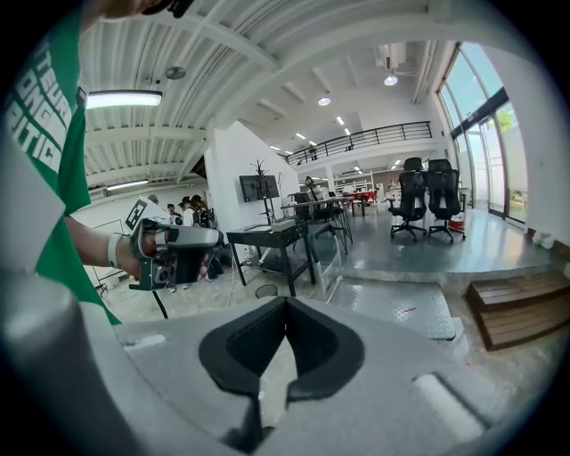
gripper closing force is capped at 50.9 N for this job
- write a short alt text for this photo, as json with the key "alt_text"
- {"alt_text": "fisheye view past a dark gripper into a bright white workspace with a mezzanine, office chairs and a person in a green top on the left"}
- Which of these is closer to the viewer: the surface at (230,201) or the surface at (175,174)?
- That's the surface at (230,201).
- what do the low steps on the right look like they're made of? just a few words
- brown wood planks
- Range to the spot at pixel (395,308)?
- That's 0.82 m.
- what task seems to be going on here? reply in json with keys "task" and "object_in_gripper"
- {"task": "unclear, maybe setting up or demonstrating hand-held grippers", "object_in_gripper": null}
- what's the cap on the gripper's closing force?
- the closing force is capped at 50.9 N.
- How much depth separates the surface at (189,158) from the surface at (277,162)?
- Approximately 1.82 m.
